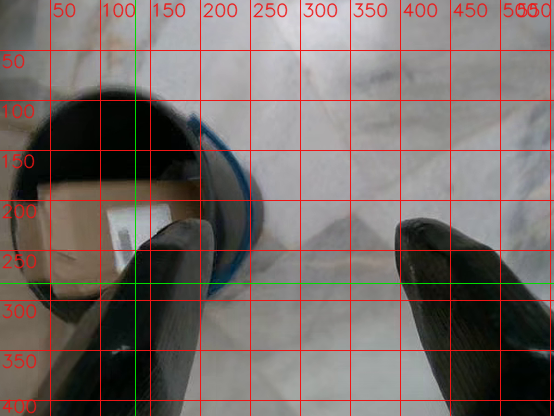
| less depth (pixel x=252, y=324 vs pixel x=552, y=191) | Pixel x=552, y=191 |
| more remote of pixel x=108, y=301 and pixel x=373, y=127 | Pixel x=373, y=127 |
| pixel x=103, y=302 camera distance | 6.2 centimetres |
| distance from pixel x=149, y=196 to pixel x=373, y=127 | 39.1 centimetres |
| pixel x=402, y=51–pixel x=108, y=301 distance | 68.8 centimetres |
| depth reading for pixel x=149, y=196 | 61.8 centimetres |
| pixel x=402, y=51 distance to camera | 64.1 centimetres |
